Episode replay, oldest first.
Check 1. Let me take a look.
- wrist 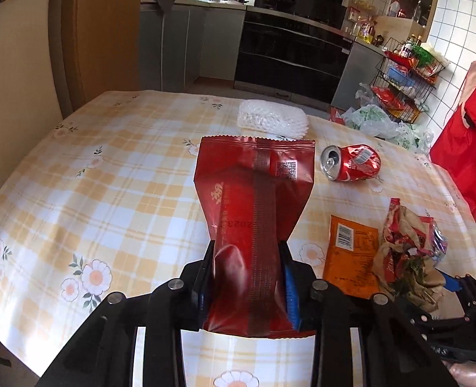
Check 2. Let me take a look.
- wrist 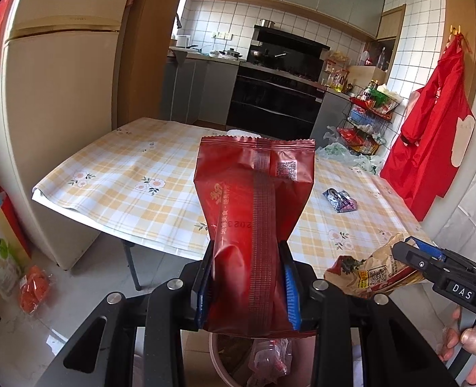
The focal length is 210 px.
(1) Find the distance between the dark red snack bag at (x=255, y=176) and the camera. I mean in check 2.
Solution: 11.2 cm.
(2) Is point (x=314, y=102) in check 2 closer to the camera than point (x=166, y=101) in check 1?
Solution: No.
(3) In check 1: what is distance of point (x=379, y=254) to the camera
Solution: 18.6 cm.
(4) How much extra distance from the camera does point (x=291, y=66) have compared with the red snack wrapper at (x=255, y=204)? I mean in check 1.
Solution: 137.2 cm.
